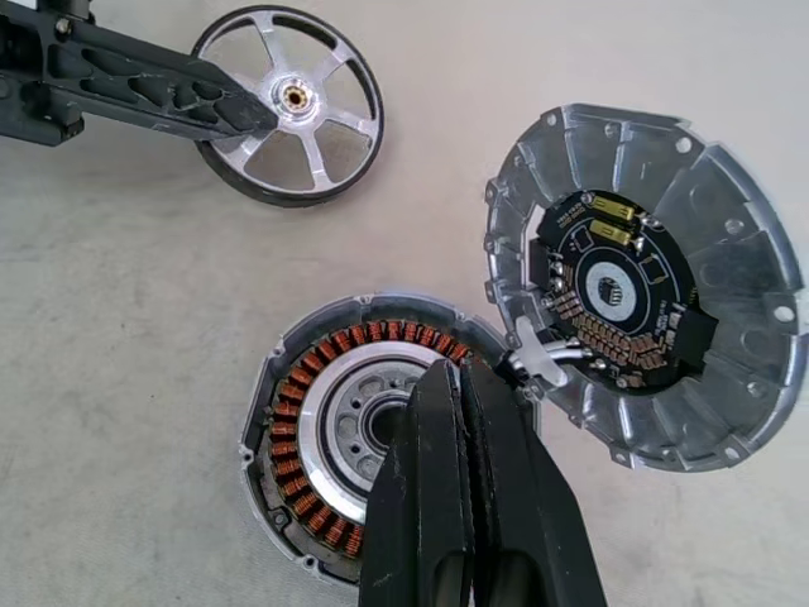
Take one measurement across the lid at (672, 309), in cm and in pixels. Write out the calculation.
True span: about 7.7 cm
Endpoints: (512, 149), (784, 421)
Apparent span = sqrt((784 - 512)^2 + (421 - 149)^2) = 385 px
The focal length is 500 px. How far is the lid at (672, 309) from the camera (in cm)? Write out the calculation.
Distance from the camera = focal length * true span / apparent span = 500 * 7.7 / 385 = 10.0 cm
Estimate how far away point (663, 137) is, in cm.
8.7
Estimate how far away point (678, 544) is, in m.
0.15
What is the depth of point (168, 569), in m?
0.13
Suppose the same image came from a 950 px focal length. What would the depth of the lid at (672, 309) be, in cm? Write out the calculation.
Distance from the camera = focal length * true span / apparent span = 950 * 7.7 / 385 = 19.0 cm
